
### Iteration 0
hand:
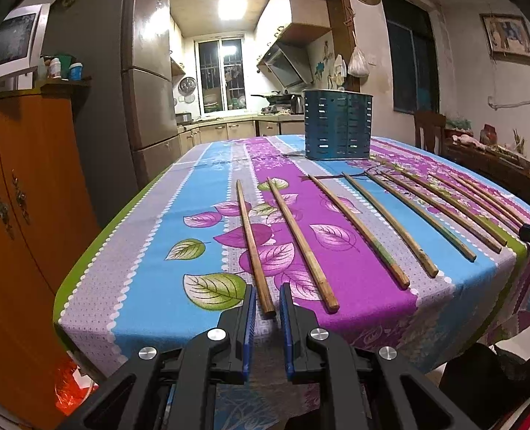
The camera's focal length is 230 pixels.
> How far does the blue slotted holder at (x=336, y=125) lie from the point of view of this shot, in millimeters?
398 millimetres
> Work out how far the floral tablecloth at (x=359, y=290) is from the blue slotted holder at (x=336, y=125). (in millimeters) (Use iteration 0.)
358 millimetres

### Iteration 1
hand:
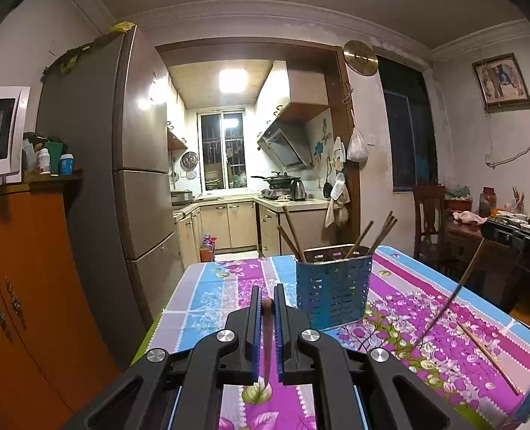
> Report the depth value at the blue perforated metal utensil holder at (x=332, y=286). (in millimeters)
362 millimetres
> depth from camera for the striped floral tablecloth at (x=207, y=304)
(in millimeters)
500 millimetres
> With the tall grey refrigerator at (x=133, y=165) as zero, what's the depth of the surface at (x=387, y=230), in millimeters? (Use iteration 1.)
-448 millimetres
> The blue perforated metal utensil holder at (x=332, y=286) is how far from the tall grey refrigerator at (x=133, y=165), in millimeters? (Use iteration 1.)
850 millimetres
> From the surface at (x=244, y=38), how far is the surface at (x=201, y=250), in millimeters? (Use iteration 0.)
3980 millimetres
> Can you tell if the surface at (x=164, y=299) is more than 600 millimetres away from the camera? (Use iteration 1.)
yes
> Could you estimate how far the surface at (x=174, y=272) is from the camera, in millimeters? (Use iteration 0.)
157 millimetres
